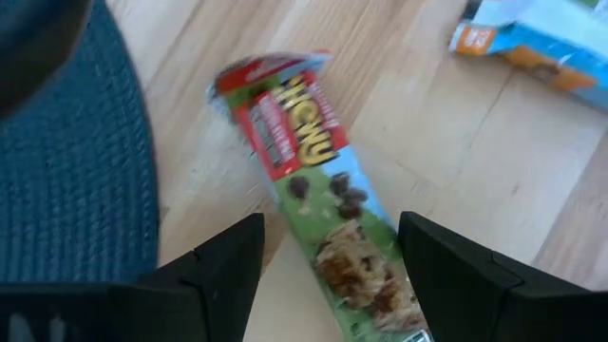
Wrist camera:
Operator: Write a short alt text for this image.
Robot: Black gripper fingers reaching toward a wrapped snack bar on a wooden surface.
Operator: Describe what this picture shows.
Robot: A wrapped chewy snack bar lies on a light wooden surface between two black gripper fingers, with a dark blue woven mat on the left and part of another colourful wrapper at the top right.
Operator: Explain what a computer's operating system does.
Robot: An operating system manages a computer's hardware and lets other programs run on it.
Operator: How far off is the green-and-red granola bar at (x=318, y=185) from whoever took this picture? Use m. Round it.
Robot: 0.10 meters.
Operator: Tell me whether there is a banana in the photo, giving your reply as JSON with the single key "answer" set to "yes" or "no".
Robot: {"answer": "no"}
